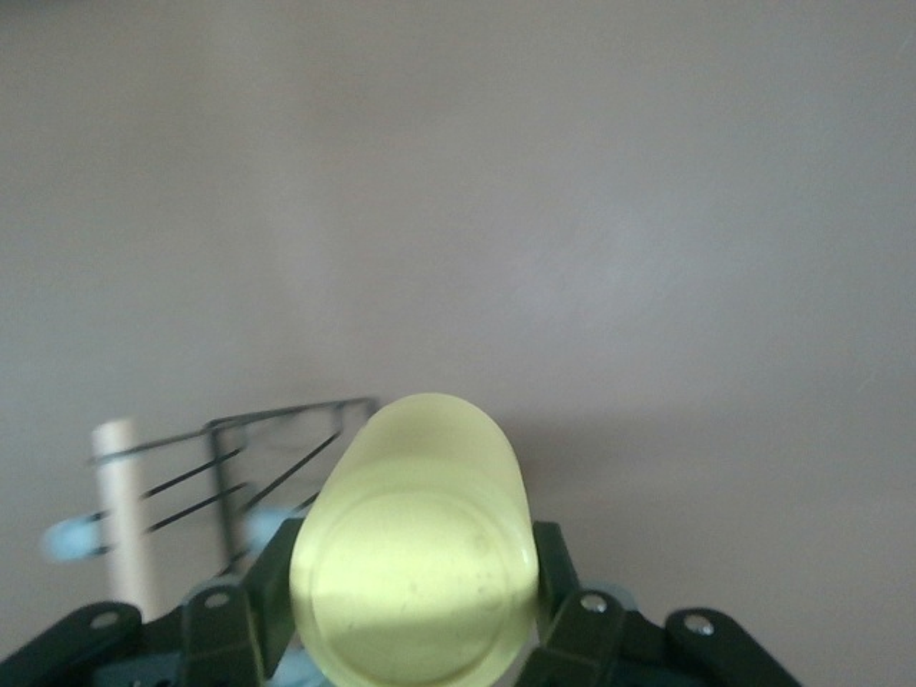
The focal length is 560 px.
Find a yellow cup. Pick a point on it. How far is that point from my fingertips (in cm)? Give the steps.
Where the fingertips would meet: at (425, 547), depth: about 16.4 cm
Yellow cup: at (415, 566), depth: about 12.1 cm
Ahead = object depth - fingertip depth = 12.1 - 16.4 = -4.3 cm
Right of the fingertips: about 0.1 cm
Down from the fingertips: about -1.1 cm
Total distance = sqrt(ahead^2 + right^2 + down^2) = sqrt((-4.3)^2 + 0.1^2 + (-1.1)^2) = 4.4 cm
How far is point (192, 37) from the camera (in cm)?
42.7
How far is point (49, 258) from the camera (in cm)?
44.9
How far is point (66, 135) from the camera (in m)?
0.446
